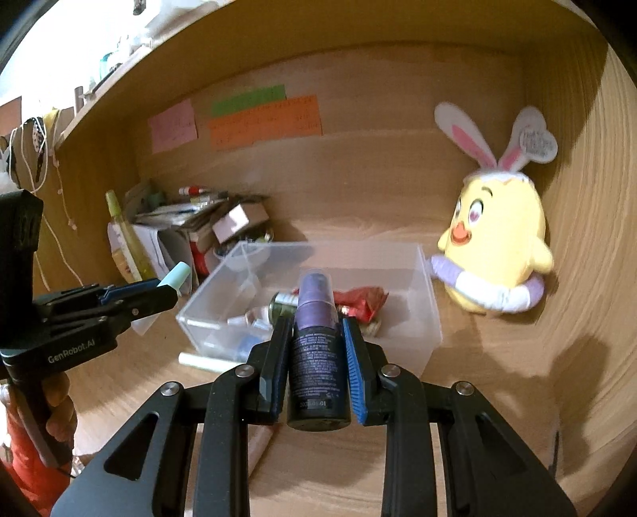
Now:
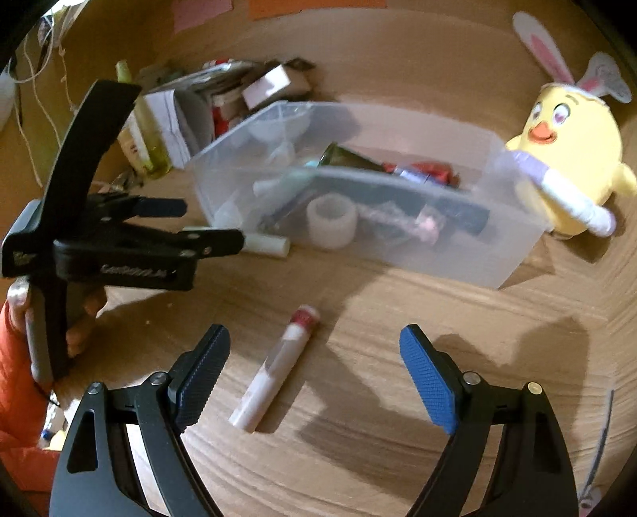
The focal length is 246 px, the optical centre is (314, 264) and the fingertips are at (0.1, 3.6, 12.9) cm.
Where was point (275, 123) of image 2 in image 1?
[241, 258]
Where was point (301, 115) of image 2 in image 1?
[261, 250]
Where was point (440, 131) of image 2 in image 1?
[372, 254]
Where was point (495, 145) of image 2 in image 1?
[418, 258]
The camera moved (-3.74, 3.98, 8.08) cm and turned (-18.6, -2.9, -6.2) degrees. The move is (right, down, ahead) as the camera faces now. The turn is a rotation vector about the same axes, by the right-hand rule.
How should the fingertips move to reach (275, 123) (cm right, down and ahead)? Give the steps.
In image 1: (241, 258)
Lens distortion: too large to triangulate
Estimated depth ≈ 25.0 cm
Right of the camera ≈ -4.5 cm
Down from the camera ≈ -16.5 cm
Offset = (right, down, depth) − fingertips = (-4.5, -16.5, 25.0) − (0.1, 3.6, 12.9) = (-4.6, -20.1, 12.1) cm
Would closing now pinch that exact spot? no
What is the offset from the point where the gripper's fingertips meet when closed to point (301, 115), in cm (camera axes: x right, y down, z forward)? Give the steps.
In image 1: (261, 250)
Lens distortion: too large to triangulate
Estimated depth ≈ 25.1 cm
Right of the camera ≈ -1.5 cm
Down from the camera ≈ -17.5 cm
Offset = (right, down, depth) − fingertips = (-1.5, -17.5, 25.1) − (0.1, 3.6, 12.9) = (-1.6, -21.1, 12.2) cm
Would closing now pinch that exact spot? no
